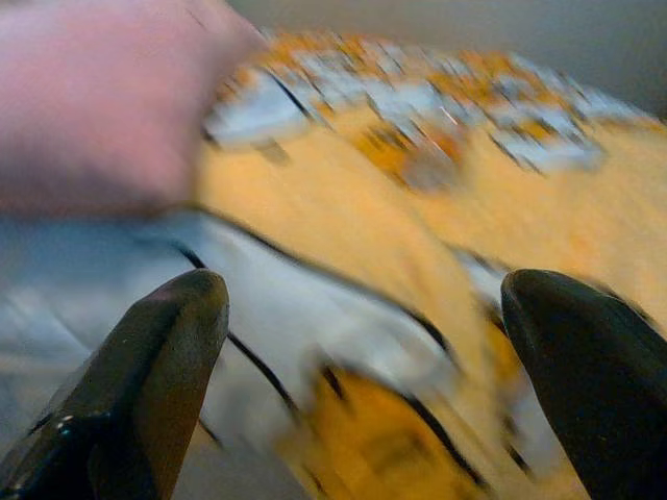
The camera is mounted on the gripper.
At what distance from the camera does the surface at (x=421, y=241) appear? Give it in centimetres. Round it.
Around 30 cm.
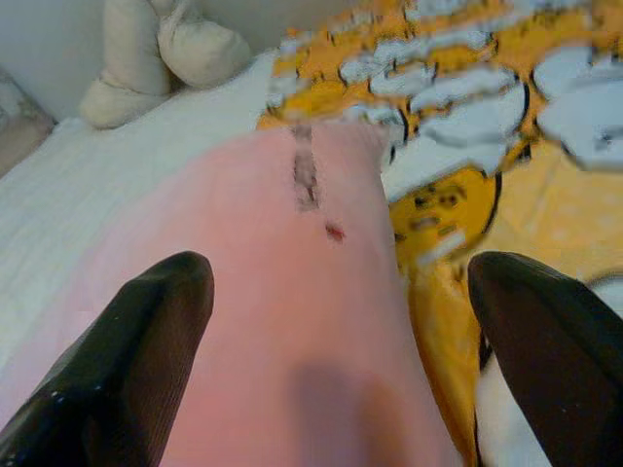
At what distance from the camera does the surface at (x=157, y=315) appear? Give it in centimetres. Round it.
Around 7 cm.
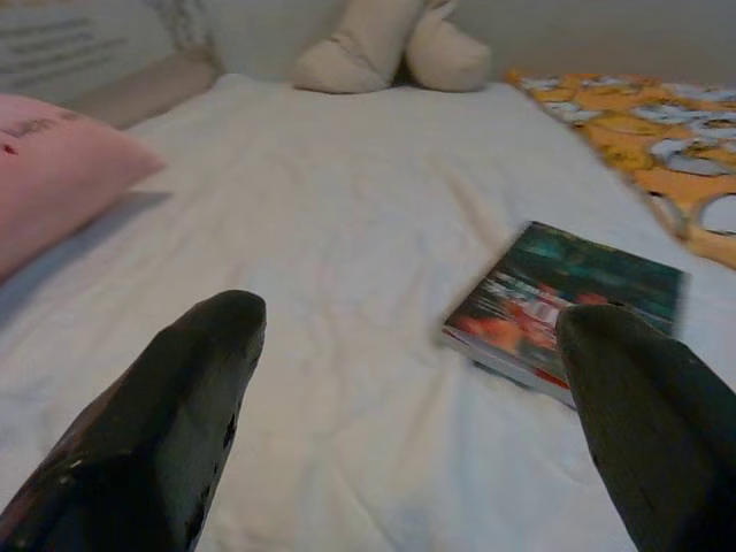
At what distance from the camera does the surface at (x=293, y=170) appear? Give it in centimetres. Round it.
Around 65 cm.
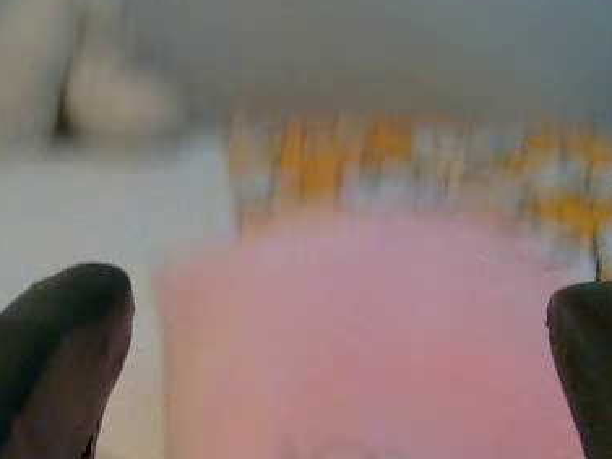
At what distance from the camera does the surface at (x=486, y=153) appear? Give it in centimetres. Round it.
Around 104 cm.
